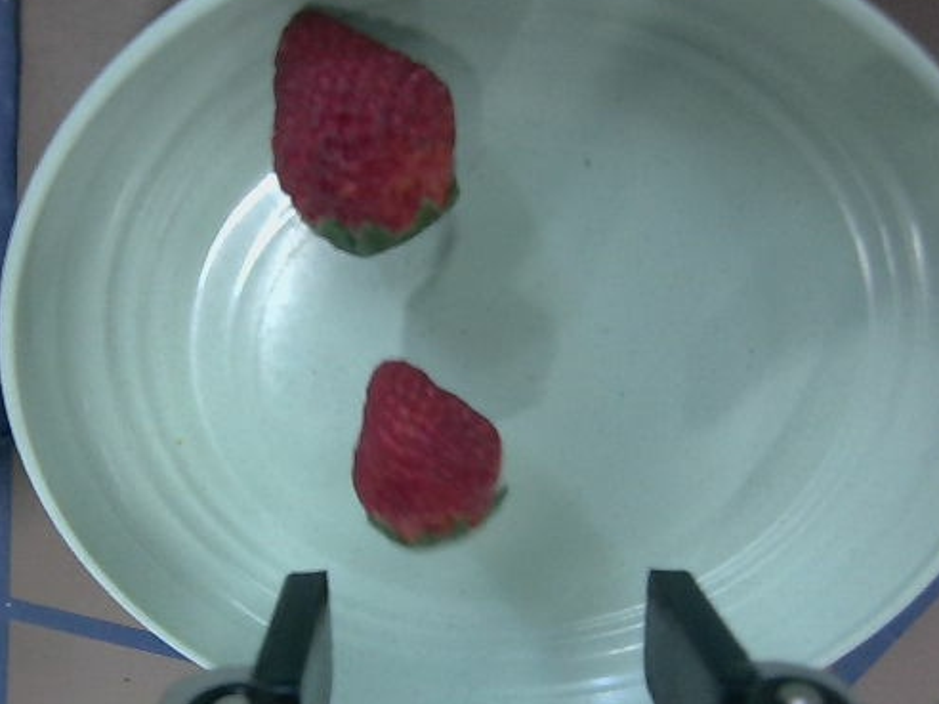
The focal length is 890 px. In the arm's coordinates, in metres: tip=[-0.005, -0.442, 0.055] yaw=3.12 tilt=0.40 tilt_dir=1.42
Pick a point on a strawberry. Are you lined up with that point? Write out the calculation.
Strawberry: at (361, 145)
Where the gripper would land: (491, 501)
Offset right in the picture ≈ -0.022 m
Offset up in the picture ≈ 0.076 m
Picture right, in the arm's axes = (cos(yaw), sin(yaw)) = (cos(3.12), sin(3.12)) = (-1.000, 0.022)
Picture up, in the arm's axes = (-sin(yaw), cos(yaw)) = (-0.022, -1.000)
Move = offset right × picture right + offset up × picture up = -0.022 × (-1.000, 0.022) + 0.076 × (-0.022, -1.000) = (0.020, -0.076) m
Goal = tip + move = (-0.005, -0.442) + (0.020, -0.076) = (0.015, -0.518) m
Length of the move = √(0.020² + (-0.076)²) = 0.079 m
Lined up (within 0.02 m)? 0.079 ≥ 0.02, so no
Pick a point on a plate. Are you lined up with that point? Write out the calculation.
Plate: at (718, 275)
Where the gripper would land: (491, 501)
Offset right in the picture ≈ 0.043 m
Offset up in the picture ≈ 0.041 m
Picture right, in the arm's axes = (cos(yaw), sin(yaw)) = (cos(3.12), sin(3.12)) = (-1.000, 0.022)
Picture up, in the arm's axes = (-sin(yaw), cos(yaw)) = (-0.022, -1.000)
Move = offset right × picture right + offset up × picture up = 0.043 × (-1.000, 0.022) + 0.041 × (-0.022, -1.000) = (-0.044, -0.040) m
Goal = tip + move = (-0.005, -0.442) + (-0.044, -0.040) = (-0.049, -0.482) m
Length of the move = √((-0.044)² + (-0.040)²) = 0.059 m
Lined up (within 0.02 m)? 0.059 ≥ 0.02, so no
